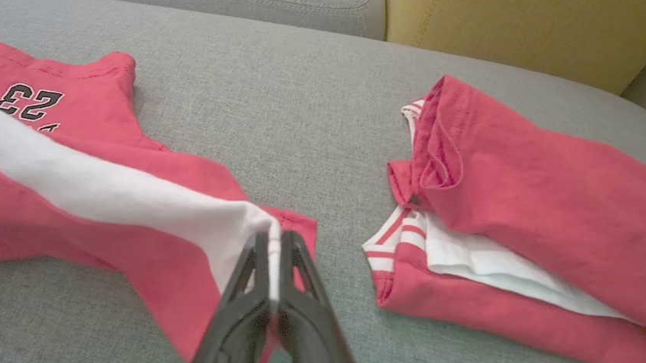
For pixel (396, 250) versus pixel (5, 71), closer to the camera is pixel (396, 250).
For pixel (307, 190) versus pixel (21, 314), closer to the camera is pixel (21, 314).
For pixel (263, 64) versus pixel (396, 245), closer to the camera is pixel (396, 245).
